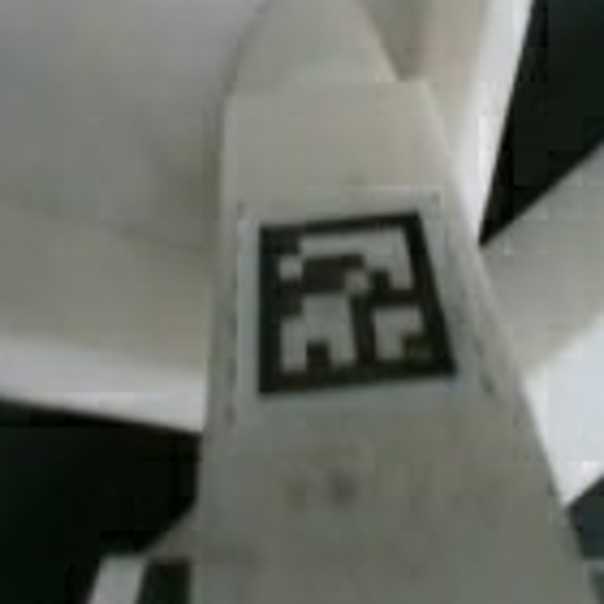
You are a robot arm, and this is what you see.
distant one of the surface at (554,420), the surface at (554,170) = The surface at (554,170).
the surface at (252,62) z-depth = 0.126 m.
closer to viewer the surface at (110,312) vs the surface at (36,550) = The surface at (110,312).
